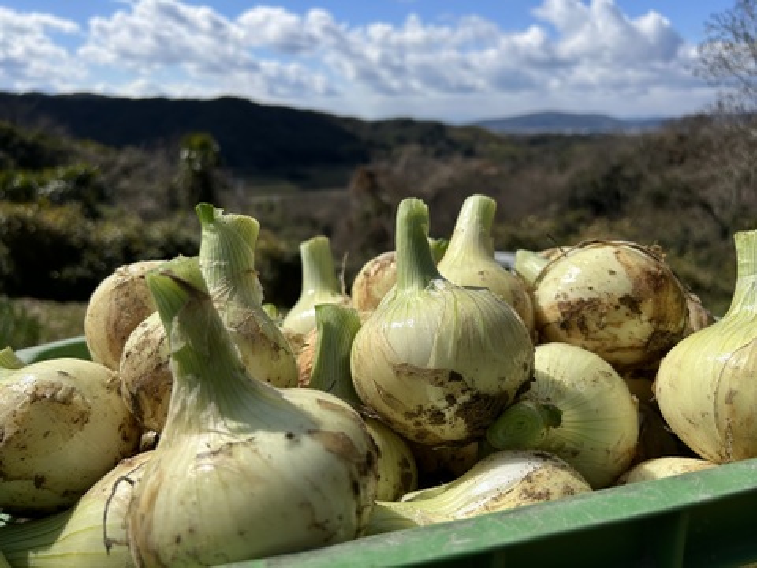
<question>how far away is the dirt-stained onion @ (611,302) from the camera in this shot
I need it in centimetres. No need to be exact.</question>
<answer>About 65 cm.</answer>
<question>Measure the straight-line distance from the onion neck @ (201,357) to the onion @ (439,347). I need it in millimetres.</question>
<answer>About 119 mm.</answer>
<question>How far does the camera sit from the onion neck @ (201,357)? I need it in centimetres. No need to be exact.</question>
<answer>About 49 cm.</answer>
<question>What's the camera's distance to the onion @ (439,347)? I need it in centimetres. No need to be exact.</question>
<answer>About 55 cm.</answer>
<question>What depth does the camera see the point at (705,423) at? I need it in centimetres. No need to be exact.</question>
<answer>About 56 cm.</answer>
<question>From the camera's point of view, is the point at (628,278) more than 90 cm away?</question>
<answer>No.</answer>
